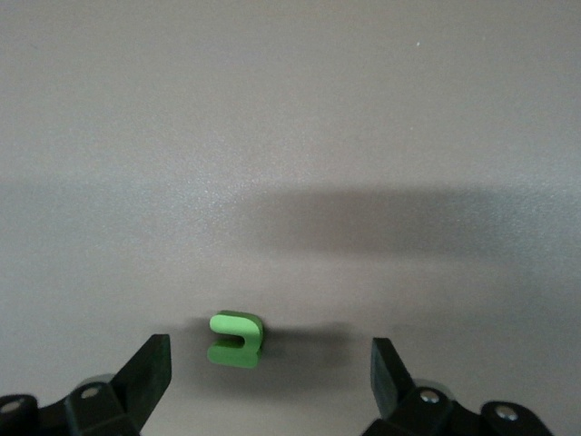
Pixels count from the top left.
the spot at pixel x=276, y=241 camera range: 166 mm
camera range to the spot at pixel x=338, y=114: 161 mm
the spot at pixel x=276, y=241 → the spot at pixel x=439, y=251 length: 75 mm
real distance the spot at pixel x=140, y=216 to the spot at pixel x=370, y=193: 111 mm
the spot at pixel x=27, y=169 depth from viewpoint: 174 mm
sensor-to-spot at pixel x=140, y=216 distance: 171 mm
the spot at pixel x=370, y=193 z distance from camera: 162 mm
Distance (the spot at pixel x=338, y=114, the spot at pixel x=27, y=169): 155 mm
